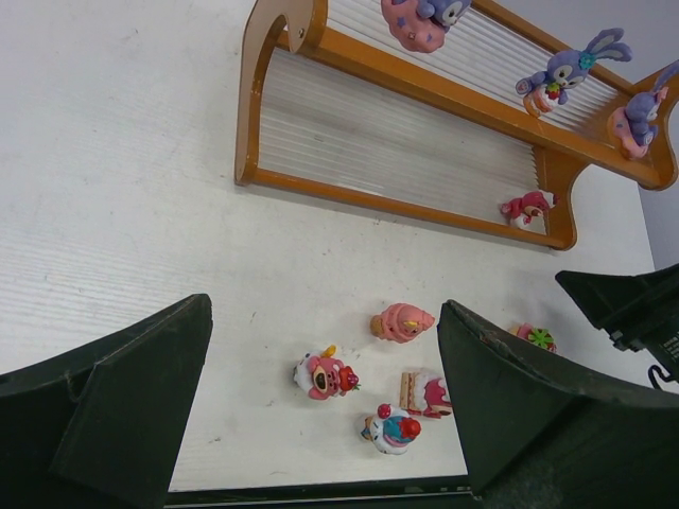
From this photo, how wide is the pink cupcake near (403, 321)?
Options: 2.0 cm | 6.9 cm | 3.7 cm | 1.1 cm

3.7 cm

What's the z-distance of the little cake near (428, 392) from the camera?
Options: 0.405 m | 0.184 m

0.405 m

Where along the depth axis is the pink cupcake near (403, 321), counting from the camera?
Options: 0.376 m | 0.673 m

0.376 m

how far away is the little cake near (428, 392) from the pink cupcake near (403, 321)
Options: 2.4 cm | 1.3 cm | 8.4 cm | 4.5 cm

8.4 cm

